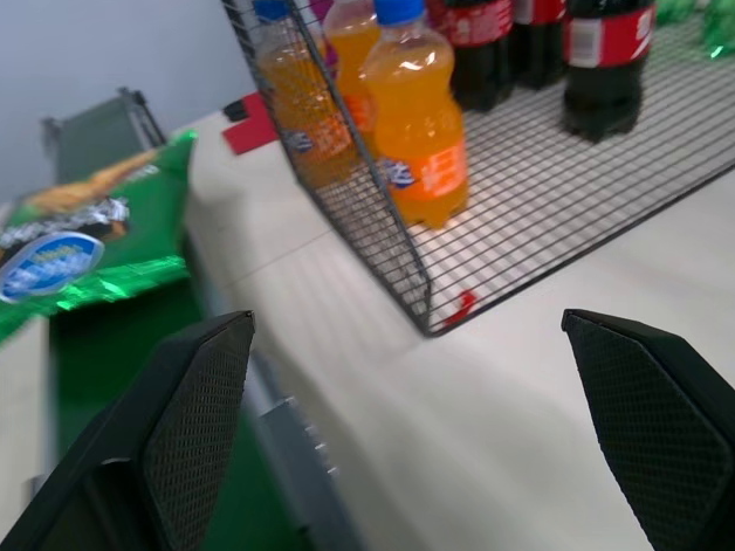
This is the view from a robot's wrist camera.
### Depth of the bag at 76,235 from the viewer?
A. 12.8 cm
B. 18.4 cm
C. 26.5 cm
C. 26.5 cm

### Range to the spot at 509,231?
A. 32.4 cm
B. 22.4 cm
A. 32.4 cm

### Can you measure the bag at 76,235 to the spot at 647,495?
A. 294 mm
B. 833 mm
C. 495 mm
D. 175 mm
A. 294 mm

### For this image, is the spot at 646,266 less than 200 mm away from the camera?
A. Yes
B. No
B. No

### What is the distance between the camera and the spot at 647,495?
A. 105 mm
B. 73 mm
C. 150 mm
B. 73 mm

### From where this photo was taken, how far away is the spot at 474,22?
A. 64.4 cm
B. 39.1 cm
B. 39.1 cm

